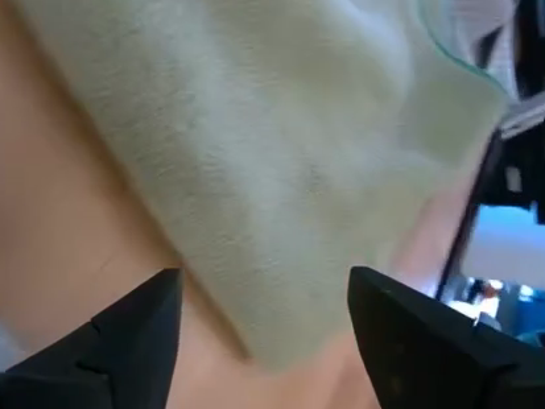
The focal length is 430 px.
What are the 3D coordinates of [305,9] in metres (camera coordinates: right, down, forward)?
(0.013, -0.080, 0.179)

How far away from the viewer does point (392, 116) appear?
0.26 m

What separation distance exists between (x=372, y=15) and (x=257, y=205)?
0.417ft

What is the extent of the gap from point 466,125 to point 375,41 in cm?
15.3

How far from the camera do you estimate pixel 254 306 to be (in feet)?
0.57

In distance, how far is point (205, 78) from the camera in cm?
14.3

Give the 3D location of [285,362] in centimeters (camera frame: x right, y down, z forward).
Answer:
(0.6, 7.2, 19.6)

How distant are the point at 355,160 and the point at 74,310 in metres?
0.16

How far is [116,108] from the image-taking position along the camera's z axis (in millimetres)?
118

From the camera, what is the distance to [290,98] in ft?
0.60

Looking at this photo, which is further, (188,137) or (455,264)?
(455,264)

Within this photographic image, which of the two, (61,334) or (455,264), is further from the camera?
(455,264)

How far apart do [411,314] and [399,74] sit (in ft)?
0.65

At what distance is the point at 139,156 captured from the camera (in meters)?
0.12

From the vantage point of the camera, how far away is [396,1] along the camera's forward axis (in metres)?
0.25

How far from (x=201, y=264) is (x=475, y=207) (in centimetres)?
36.2

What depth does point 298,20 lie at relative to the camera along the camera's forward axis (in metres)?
0.18

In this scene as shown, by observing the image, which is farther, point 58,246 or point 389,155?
point 389,155

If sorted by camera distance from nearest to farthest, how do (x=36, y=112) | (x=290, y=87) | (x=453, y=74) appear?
(x=36, y=112) → (x=290, y=87) → (x=453, y=74)

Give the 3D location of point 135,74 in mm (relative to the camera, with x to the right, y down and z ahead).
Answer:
(-40, -38, 122)

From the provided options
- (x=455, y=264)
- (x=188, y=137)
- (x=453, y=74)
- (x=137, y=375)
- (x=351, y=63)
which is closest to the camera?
(x=137, y=375)

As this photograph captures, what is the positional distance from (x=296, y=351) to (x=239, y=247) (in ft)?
0.23

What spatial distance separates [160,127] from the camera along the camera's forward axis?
130 mm
